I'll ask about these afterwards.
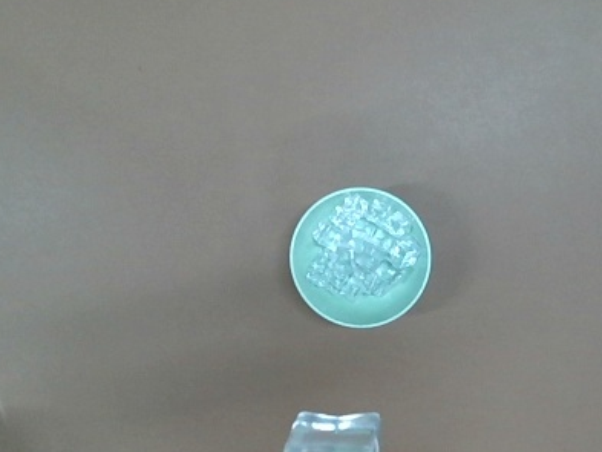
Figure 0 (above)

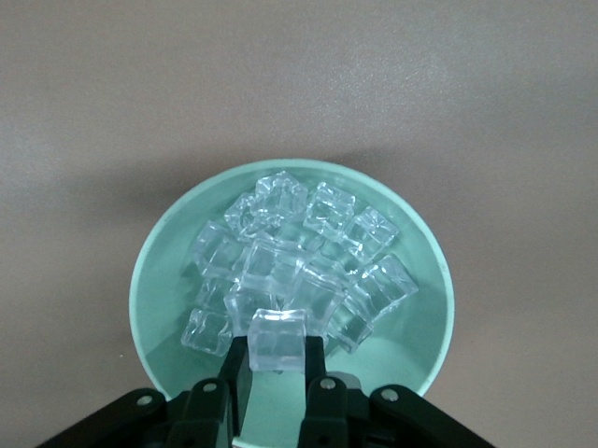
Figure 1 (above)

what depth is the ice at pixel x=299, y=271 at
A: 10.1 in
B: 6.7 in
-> B
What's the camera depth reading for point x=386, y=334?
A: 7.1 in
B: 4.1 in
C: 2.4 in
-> A
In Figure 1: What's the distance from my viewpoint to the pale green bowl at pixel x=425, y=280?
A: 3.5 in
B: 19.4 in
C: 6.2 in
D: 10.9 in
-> C
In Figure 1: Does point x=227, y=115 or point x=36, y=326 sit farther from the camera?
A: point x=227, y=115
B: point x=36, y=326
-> B
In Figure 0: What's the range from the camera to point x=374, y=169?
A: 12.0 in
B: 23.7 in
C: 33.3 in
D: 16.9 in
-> B
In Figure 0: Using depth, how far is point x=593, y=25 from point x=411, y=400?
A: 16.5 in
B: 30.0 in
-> A
